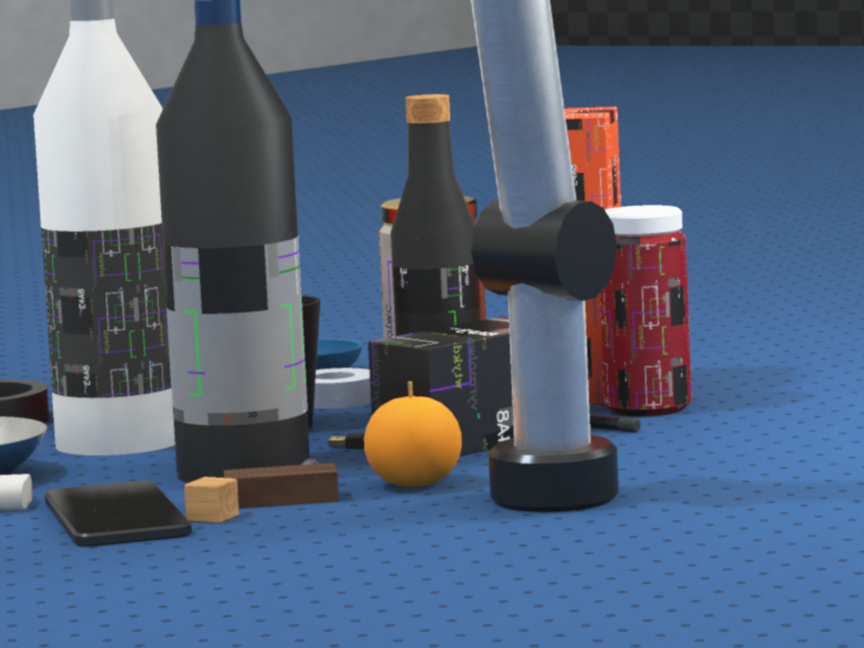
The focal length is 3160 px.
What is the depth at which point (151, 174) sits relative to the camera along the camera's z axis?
7.073ft

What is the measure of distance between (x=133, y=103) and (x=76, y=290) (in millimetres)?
132

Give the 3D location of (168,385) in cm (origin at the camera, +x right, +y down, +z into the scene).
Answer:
(-18.2, 4.3, 218.2)

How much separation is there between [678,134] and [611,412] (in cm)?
206.4

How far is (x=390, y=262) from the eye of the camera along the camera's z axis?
2.290 meters

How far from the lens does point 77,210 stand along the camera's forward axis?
2142 mm

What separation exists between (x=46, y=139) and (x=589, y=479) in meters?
0.480

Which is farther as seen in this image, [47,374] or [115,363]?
[47,374]

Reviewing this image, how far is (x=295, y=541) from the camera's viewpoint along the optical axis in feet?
6.129

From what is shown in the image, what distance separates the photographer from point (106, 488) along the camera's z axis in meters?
2.010

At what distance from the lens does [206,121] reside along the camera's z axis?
200.7cm

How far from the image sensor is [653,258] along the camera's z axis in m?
2.192

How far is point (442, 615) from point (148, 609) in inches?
6.51

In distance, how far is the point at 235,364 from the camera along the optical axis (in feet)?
6.651

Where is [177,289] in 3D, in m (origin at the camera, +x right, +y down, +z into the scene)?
(-0.164, -0.022, 2.036)

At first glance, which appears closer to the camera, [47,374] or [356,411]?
[356,411]

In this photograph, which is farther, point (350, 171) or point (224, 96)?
point (350, 171)
